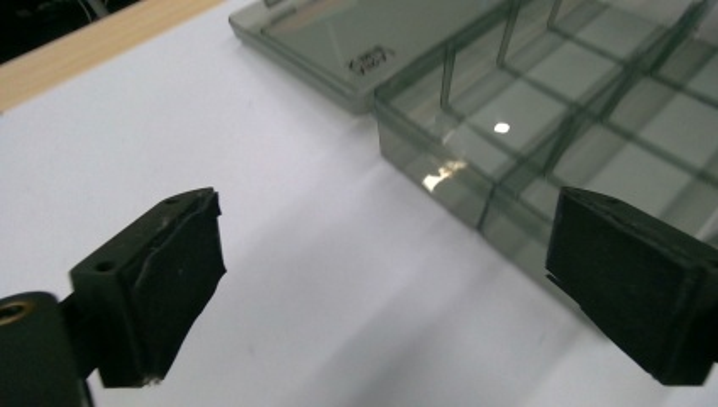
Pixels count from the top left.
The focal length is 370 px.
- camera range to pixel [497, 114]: 7.7 inches.
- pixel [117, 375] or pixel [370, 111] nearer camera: Pixel [117, 375].
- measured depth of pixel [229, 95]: 8.8 inches.
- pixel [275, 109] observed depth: 8.4 inches.
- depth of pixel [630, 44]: 8.5 inches.
